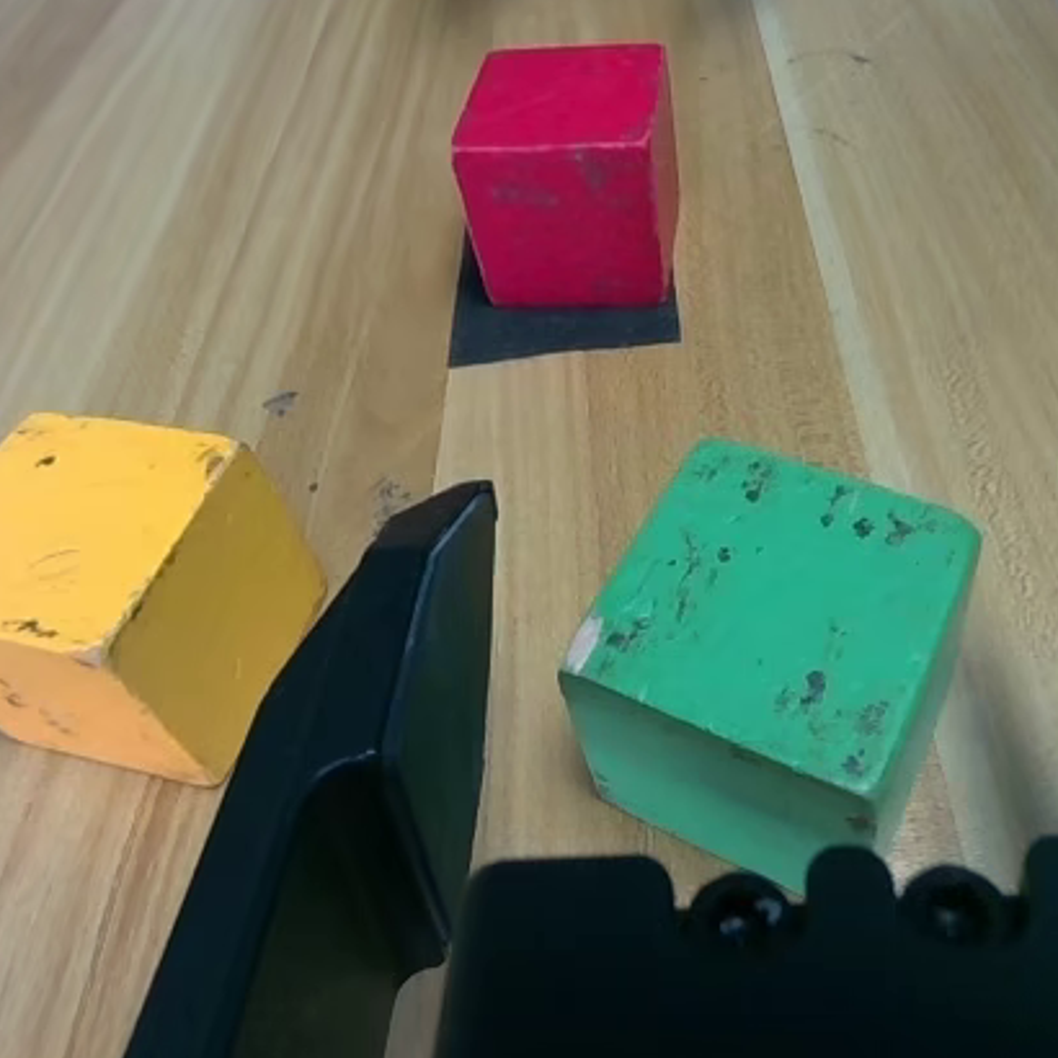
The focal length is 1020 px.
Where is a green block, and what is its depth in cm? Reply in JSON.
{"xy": [757, 669], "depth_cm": 11.4}
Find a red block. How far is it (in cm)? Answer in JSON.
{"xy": [563, 143], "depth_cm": 19.4}
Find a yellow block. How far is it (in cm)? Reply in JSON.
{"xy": [117, 587], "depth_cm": 13.4}
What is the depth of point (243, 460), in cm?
15.1
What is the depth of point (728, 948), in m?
0.059
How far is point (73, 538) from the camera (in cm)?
13.9
